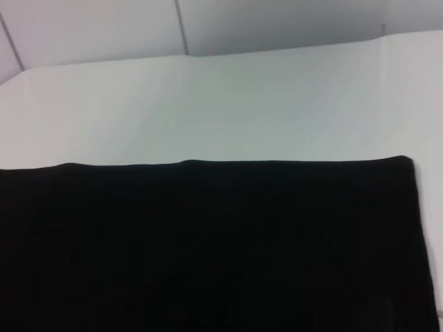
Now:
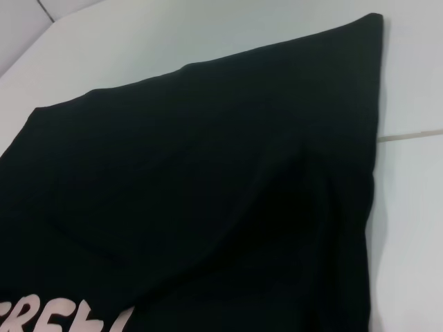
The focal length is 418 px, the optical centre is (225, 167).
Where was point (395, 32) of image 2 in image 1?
[430, 183]
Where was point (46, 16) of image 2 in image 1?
[15, 62]
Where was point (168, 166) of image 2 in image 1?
[164, 288]
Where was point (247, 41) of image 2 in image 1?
[258, 149]
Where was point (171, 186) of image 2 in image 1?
[169, 320]
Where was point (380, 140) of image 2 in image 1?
[441, 316]
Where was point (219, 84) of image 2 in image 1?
[228, 192]
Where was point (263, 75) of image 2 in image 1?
[282, 195]
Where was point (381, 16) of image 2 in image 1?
[411, 161]
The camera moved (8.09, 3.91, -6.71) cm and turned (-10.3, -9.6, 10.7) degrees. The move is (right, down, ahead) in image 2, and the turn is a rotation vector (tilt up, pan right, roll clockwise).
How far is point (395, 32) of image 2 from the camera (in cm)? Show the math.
Same point in image 1: (430, 183)
Lens distortion: small
With the camera's turn undone = (430, 183) rotated by (10.3, 9.6, -10.7) degrees = (522, 55)
Shift in x = 522 - 395 = 127 px
Pixels from centre = 522 - 225 = 297 px
Depth = (focal length * move right - pixels from centre * move ahead) / shift = (418 * 8.09 - 297 * (-6.71)) / 127 = (3381.62 - (-1992.87)) / 127 = 5374.49 / 127 = 42.3 cm
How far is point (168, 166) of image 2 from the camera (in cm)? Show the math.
Same point in image 1: (164, 288)
Lens distortion: small
With the camera's turn undone = (164, 288) rotated by (10.3, 9.6, -10.7) degrees = (251, 212)
Shift in x = 251 - 168 = 83 px
Pixels from centre = 251 - 225 = 26 px
Depth = (focal length * move right - pixels from centre * move ahead) / shift = (418 * 8.09 - 26 * (-6.71)) / 83 = (3381.62 - (-174.46)) / 83 = 3556.08 / 83 = 42.8 cm
